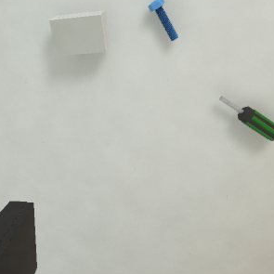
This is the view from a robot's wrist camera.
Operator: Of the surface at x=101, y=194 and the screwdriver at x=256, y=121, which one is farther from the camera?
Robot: surface at x=101, y=194
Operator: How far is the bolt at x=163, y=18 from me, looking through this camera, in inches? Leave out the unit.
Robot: 13.2
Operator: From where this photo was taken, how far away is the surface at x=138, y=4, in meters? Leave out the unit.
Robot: 0.341
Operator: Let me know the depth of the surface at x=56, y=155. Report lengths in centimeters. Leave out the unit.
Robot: 47.4
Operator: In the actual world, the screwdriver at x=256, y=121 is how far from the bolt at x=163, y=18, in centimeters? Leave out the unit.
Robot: 17.1
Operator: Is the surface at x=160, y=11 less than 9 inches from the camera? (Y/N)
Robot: N
